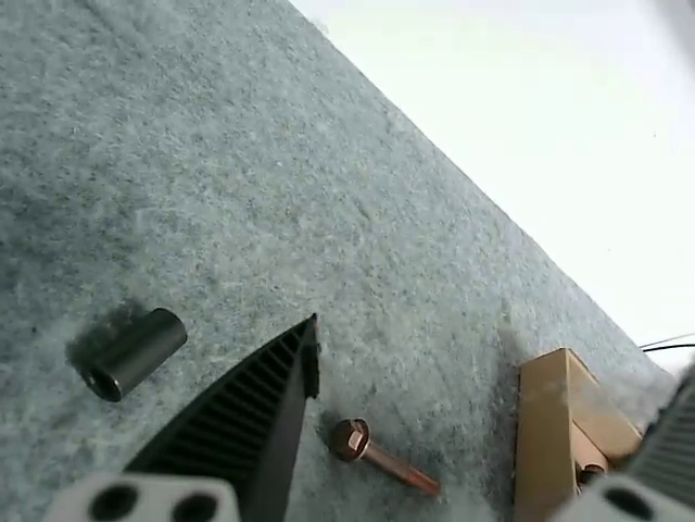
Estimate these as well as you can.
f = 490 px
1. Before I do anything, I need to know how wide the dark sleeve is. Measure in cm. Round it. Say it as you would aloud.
two centimetres
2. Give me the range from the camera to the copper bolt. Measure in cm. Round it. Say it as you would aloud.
twenty-three centimetres
